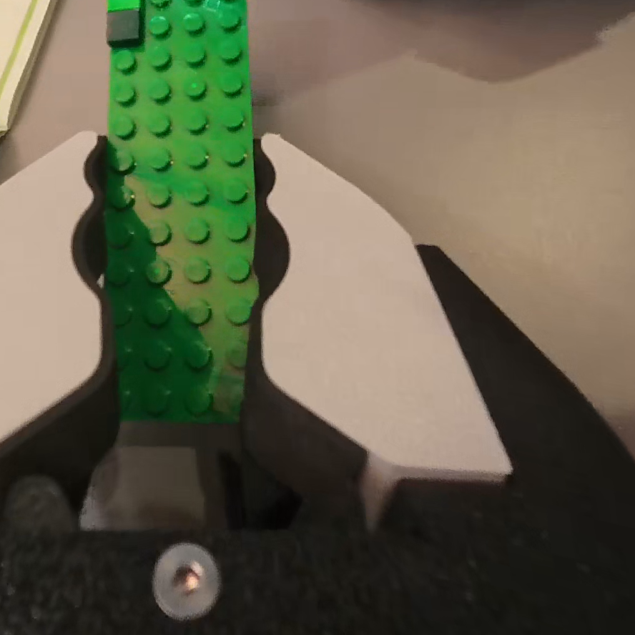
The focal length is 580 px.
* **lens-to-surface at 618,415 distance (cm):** 13.9
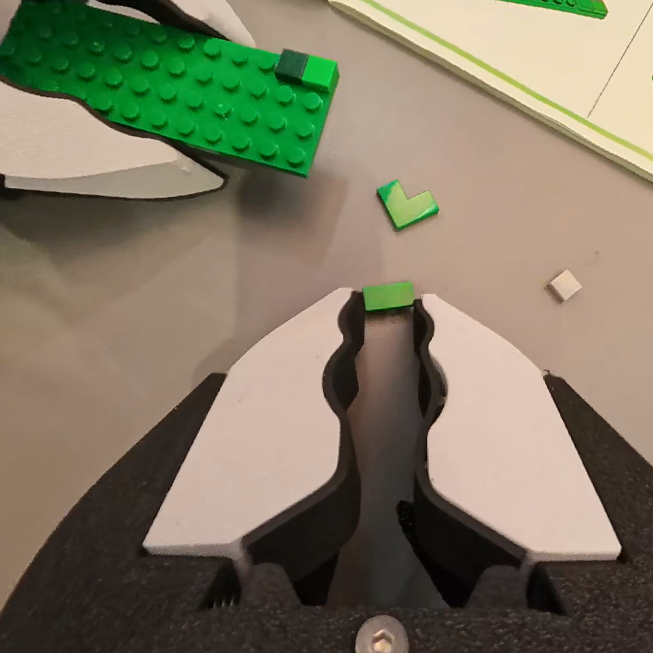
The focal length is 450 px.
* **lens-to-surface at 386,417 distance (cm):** 14.3
